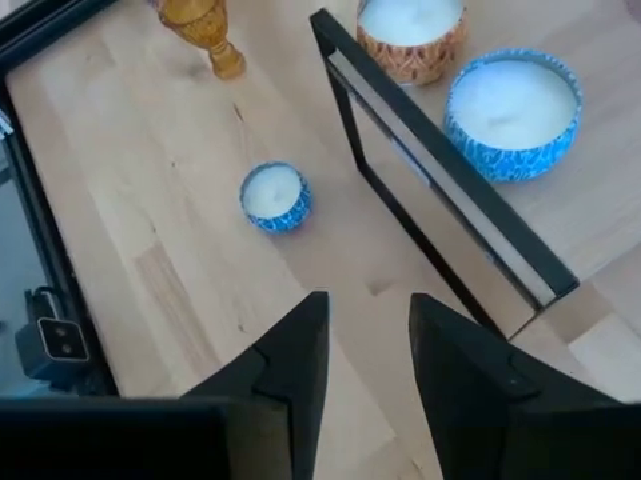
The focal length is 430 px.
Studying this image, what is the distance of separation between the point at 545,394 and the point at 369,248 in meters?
0.32

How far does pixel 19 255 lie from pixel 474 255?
1.70m

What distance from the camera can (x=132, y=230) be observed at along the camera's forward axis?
1.480 feet

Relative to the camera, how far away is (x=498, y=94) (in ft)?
0.68

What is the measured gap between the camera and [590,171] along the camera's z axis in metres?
0.21

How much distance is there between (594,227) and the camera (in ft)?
0.67

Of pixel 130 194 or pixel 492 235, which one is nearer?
pixel 492 235

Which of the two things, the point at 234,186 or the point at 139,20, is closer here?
the point at 234,186

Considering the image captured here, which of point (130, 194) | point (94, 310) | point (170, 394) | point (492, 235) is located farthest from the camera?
point (130, 194)

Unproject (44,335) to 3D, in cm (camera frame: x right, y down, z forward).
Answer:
(-23.1, 8.0, 36.8)

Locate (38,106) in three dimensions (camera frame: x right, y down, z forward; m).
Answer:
(-0.357, -0.170, 0.554)

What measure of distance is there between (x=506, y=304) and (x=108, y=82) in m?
0.52

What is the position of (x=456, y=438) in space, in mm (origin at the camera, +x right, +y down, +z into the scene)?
(24, 36, 77)

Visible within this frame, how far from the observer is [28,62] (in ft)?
1.94

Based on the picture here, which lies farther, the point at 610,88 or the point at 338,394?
the point at 338,394

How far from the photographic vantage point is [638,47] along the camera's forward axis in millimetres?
230

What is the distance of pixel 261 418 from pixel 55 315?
1.444ft

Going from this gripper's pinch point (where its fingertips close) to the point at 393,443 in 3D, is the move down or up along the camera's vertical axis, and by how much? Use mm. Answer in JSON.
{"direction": "down", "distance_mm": 135}

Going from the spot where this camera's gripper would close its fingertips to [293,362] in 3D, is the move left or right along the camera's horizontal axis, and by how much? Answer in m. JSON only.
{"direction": "left", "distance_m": 0.018}

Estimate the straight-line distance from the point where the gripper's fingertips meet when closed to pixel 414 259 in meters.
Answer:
0.27

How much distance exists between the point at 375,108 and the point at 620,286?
0.24 metres

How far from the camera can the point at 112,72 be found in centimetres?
54.1

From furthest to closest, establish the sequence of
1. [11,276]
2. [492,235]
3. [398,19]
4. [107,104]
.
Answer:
[11,276] → [107,104] → [398,19] → [492,235]

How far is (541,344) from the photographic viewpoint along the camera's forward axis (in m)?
0.32

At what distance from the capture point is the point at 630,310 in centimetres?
31.6

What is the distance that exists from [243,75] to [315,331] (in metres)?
0.46

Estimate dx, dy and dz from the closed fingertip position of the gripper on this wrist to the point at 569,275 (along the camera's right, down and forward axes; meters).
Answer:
(0.084, -0.004, 0.057)
